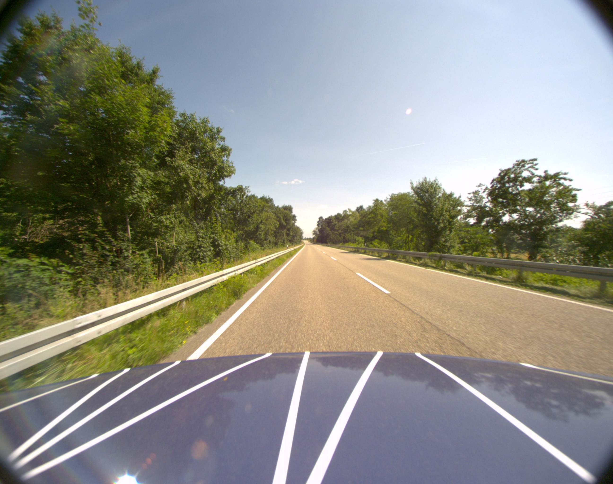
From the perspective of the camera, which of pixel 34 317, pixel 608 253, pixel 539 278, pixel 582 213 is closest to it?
pixel 34 317

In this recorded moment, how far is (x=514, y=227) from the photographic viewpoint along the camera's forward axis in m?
12.3

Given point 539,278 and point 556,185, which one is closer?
point 539,278

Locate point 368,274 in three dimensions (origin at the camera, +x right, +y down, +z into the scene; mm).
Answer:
(2979, 1456, 10560)

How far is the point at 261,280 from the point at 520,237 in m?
15.4

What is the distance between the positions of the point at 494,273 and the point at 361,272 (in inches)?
251

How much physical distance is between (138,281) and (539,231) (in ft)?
64.4

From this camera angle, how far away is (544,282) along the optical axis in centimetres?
772

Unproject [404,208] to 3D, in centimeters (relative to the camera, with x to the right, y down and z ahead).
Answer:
(1232, -460, 2749)

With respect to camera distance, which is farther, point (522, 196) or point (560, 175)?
point (522, 196)

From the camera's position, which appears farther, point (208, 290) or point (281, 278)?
point (281, 278)

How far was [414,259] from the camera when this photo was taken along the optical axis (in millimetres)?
17514

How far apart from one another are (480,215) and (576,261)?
17.0ft

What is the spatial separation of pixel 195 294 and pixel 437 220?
18495 mm

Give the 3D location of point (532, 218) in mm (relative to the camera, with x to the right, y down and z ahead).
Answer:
(11694, -1328, 11187)

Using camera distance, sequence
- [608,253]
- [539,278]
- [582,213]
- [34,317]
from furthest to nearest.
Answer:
[582,213], [608,253], [539,278], [34,317]

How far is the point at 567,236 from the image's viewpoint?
34.0ft

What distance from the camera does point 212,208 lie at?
12404 mm

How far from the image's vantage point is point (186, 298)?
4.54 m

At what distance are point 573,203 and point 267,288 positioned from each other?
14944 mm

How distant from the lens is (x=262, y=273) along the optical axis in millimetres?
10098

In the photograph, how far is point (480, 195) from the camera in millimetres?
15911

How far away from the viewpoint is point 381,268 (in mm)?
12803
